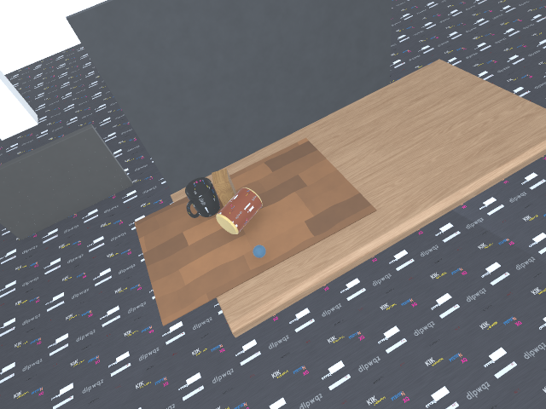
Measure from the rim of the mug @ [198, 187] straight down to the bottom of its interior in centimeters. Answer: 8.1 centimeters
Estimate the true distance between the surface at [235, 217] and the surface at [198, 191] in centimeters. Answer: 18.0 centimeters
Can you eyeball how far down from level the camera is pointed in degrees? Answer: 47 deg
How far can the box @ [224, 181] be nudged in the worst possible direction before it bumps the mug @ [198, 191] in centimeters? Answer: 0.7 centimeters
